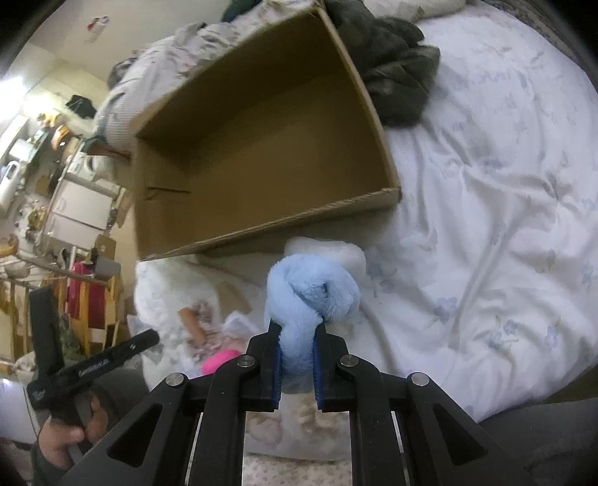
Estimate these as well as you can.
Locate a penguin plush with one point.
I don't see the penguin plush anywhere in the frame.
What's the z-distance of the fluffy light-blue plush from the camera?
approximately 11.5 cm
